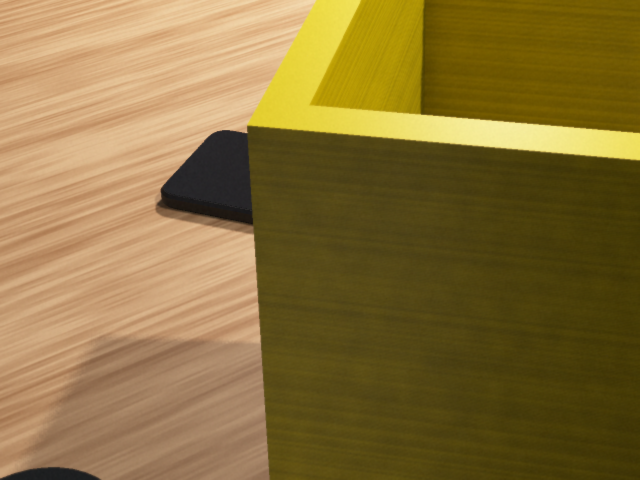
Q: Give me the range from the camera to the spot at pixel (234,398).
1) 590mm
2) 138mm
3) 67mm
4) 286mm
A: 1) 590mm
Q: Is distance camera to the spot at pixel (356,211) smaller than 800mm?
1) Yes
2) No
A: 1) Yes
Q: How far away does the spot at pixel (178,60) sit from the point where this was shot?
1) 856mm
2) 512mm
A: 1) 856mm
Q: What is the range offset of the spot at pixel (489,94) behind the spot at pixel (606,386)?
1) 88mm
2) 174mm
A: 2) 174mm
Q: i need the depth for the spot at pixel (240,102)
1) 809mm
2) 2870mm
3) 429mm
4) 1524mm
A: 1) 809mm
